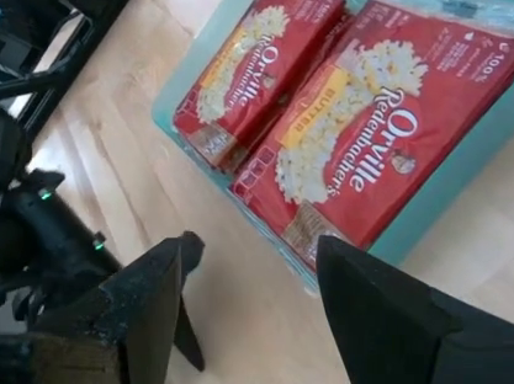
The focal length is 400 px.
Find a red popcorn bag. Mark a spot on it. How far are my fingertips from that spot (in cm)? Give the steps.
Where the fingertips would meet: pixel (247, 253), depth ≈ 10.9 cm
Red popcorn bag: pixel (422, 65), depth ≈ 22.2 cm
Forward = object depth - fingertip depth = 22.2 - 10.9 = 11.3 cm
Right of the fingertips ≈ 10.9 cm
Down from the fingertips ≈ -8.6 cm
Distance = √(forward² + right² + down²) = √(11.3² + 10.9² + (-8.6)²) = 17.9 cm
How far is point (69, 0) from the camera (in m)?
0.606
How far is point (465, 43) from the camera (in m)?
0.210
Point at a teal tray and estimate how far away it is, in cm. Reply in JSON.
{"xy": [498, 126], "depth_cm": 21.7}
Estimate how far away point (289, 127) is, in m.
0.271
